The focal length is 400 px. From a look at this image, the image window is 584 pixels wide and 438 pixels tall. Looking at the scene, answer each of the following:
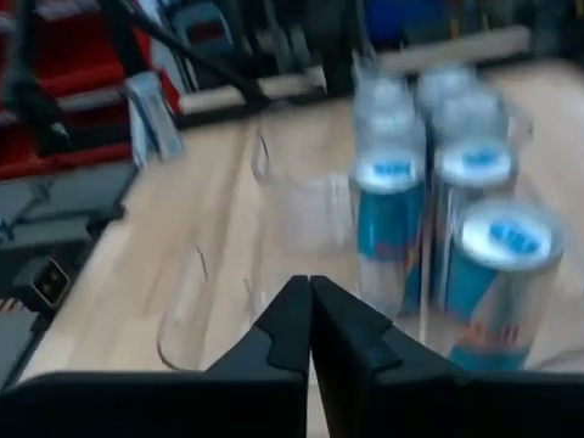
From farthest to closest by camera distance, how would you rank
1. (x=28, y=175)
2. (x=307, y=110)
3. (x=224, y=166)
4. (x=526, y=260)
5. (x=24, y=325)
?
(x=28, y=175) > (x=24, y=325) > (x=307, y=110) > (x=224, y=166) > (x=526, y=260)

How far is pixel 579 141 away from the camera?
0.491 metres

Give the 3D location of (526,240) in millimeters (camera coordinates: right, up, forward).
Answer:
(117, -11, 202)

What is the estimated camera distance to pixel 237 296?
39.9cm

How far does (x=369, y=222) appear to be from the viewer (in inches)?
11.14

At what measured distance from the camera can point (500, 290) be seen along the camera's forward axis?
203 mm

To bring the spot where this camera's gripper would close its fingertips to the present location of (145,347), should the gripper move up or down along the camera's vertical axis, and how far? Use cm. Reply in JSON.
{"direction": "down", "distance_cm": 10.4}

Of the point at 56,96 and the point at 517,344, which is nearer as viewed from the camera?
the point at 517,344

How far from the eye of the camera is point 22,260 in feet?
6.931

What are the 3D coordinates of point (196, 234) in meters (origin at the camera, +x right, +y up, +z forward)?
(-0.121, -0.019, 0.495)

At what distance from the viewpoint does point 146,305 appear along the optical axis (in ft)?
1.350

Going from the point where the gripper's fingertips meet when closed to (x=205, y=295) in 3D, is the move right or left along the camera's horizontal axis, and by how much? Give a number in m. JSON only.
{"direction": "left", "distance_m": 0.097}

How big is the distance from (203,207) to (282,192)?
0.365 ft

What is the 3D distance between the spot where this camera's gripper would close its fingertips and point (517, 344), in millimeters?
179

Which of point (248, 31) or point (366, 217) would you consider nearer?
point (366, 217)

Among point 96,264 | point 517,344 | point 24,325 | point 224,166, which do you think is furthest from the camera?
point 24,325

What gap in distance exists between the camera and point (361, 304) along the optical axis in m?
0.087

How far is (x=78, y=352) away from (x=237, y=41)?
300.8 centimetres

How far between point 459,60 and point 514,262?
65.2 centimetres

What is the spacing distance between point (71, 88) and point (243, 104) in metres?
1.308

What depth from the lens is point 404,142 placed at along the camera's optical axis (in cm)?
35.4

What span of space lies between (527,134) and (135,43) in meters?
0.635

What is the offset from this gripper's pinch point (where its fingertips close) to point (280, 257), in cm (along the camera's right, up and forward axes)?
(-1.8, -2.3, 32.4)

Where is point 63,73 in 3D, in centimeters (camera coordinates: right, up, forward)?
(-103.4, 65.8, 172.5)

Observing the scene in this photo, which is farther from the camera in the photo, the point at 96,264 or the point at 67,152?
the point at 67,152

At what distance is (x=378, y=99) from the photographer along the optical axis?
1.305 feet

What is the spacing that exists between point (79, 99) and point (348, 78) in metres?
1.466
